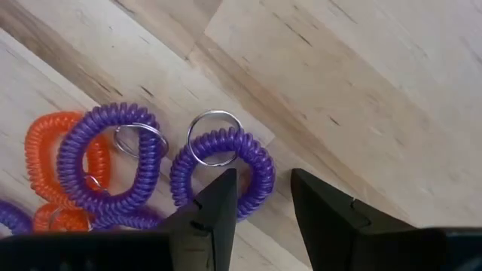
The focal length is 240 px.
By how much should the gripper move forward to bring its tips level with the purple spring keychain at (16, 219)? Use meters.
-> 0.014 meters
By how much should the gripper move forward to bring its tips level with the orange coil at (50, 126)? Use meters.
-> 0.011 meters
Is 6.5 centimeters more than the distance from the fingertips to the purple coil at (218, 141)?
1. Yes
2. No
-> 1.
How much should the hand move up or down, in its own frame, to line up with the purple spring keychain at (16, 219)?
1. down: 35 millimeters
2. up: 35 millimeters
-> 1.
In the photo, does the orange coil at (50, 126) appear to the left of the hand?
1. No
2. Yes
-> 2.
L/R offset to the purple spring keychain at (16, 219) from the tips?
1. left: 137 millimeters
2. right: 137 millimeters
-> 1.
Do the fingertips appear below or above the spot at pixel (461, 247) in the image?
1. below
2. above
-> 2.
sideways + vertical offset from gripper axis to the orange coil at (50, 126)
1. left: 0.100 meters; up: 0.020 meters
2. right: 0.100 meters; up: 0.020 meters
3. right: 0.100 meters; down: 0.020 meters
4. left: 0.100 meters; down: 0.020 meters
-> 1.
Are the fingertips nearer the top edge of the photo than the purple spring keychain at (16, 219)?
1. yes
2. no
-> 1.
